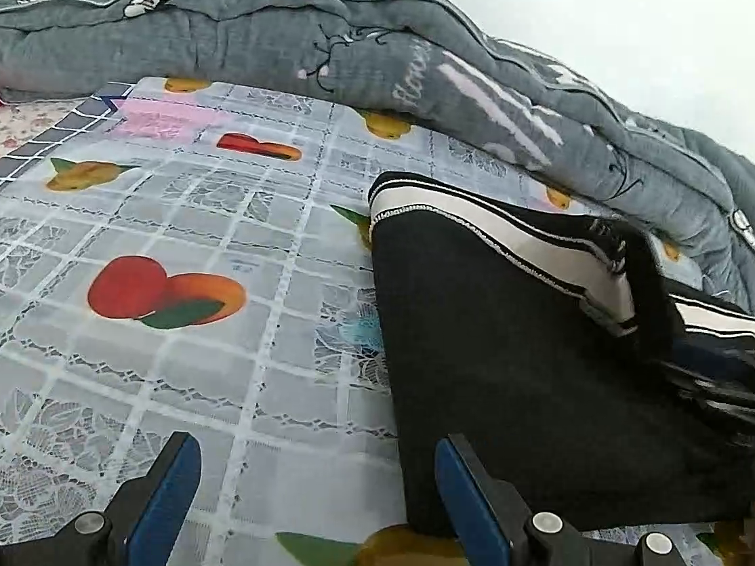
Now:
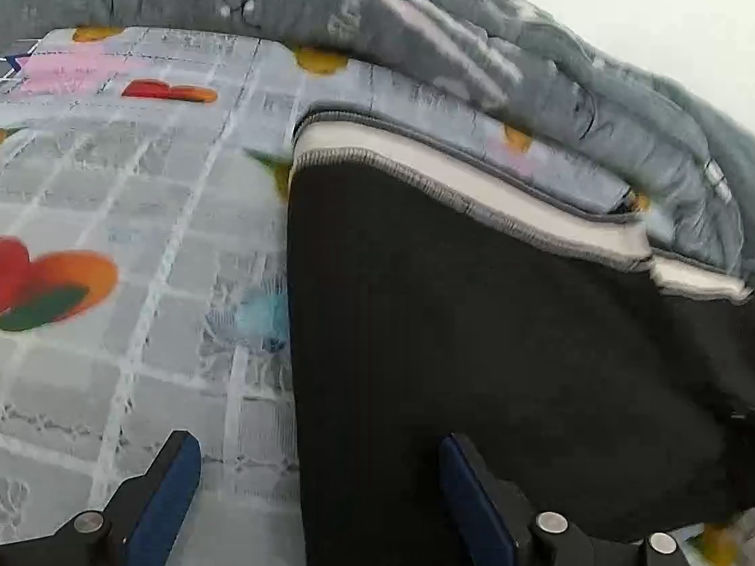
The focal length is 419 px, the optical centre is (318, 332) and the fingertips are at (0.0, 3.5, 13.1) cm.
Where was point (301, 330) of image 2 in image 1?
[392, 341]
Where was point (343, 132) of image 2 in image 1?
[416, 194]
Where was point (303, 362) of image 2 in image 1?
[395, 362]
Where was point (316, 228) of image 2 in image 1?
[400, 270]
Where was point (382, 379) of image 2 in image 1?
[452, 375]
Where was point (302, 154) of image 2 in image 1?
[379, 212]
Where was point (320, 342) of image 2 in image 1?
[406, 349]
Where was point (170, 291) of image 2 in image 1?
[287, 311]
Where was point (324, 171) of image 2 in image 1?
[403, 226]
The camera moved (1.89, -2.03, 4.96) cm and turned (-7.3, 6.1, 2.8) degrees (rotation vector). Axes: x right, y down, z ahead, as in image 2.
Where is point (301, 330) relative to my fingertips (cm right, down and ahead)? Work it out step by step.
In image 1: (392, 341)
Lens distortion: small
Without the rotation = (392, 341) rotated by (7.3, -6.1, -2.8) degrees = (346, 285)
Parallax in x = 346 - 301 = 45 px
Pixels from centre = 346 - 318 = 28 px
Depth = (focal length × move right - pixels from centre × move ahead) / parallax = (419 × 1.89 - 28 × 4.96) / 45 = (791.91 - 138.88) / 45 = 653.03 / 45 = 14.5 cm
Right of the camera = (x - centre x) × depth / focal length = (301 - 318) × 14.5 / 419 = -0.6 cm
Down from the camera = (y - centre y) × depth / focal length = (330 - 332) × 14.5 / 419 = -0.1 cm
From the fingertips = (right, down, depth) - fingertips = (-0.6, -0.1, 14.5) - (0.0, 3.5, 13.1) = (-0.6, -3.6, 1.4) cm
Between the fingers? no
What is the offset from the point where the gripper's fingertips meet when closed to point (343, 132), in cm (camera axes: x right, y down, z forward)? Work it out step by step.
In image 1: (416, 194)
Lens distortion: too large to triangulate
Depth ≈ 20.9 cm
Right of the camera ≈ 1.4 cm
Down from the camera ≈ -10.9 cm
From the fingertips = (right, down, depth) - fingertips = (1.4, -10.9, 20.9) - (0.0, 3.5, 13.1) = (1.4, -14.4, 7.8) cm
Between the fingers? no
